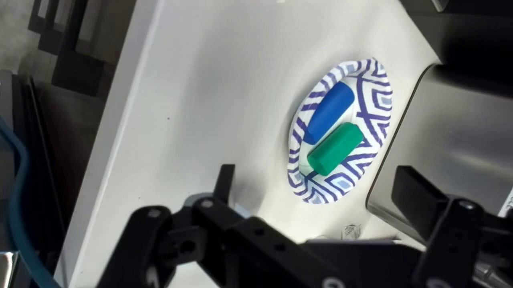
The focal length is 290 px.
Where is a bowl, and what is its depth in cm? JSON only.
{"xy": [340, 184], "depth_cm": 35.6}
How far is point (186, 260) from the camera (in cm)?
11.5
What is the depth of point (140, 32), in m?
0.178
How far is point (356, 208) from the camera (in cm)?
45.2
